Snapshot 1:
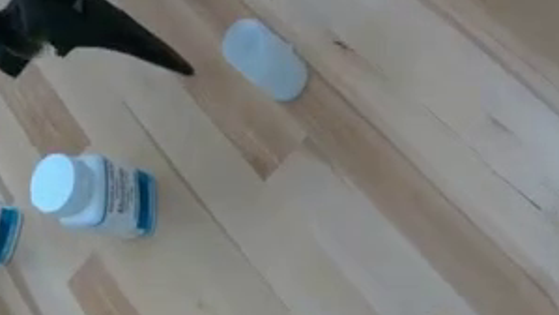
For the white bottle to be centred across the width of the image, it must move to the right.
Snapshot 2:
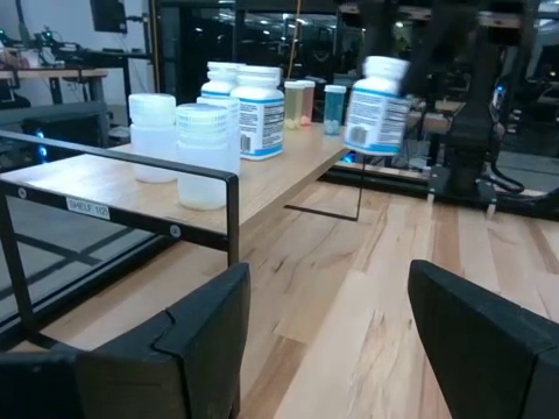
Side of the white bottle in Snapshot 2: right.
